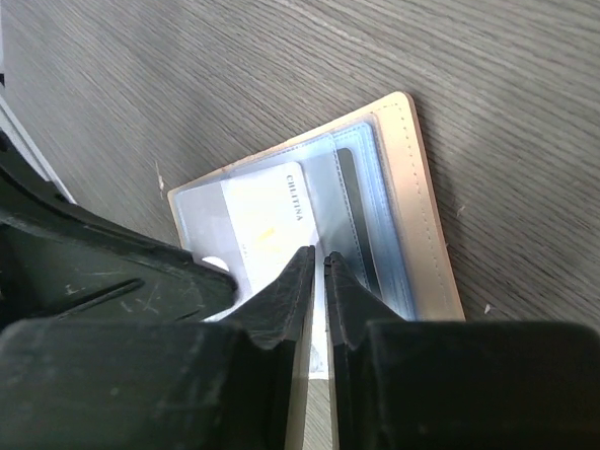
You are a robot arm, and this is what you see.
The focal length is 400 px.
distance from camera to the dark grey VIP credit card ... 140 mm
